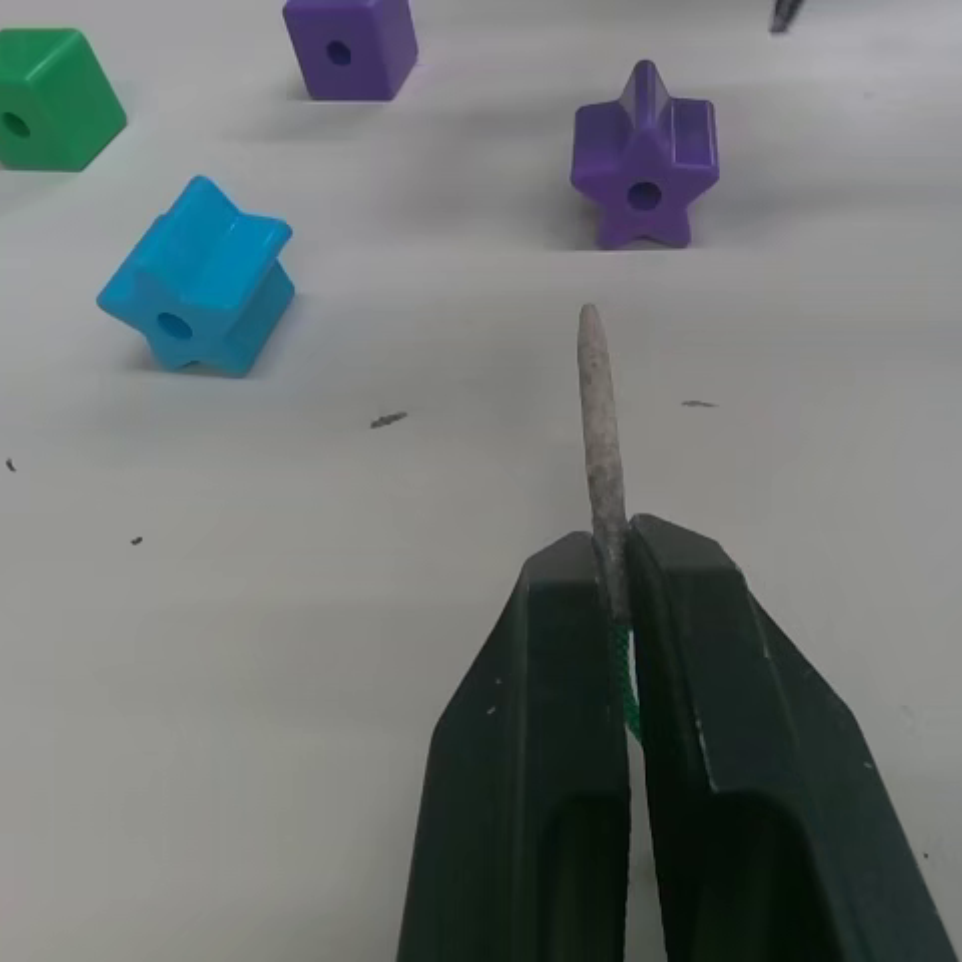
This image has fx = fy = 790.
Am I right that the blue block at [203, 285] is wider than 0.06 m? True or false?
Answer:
False
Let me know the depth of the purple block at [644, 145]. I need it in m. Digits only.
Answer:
0.156
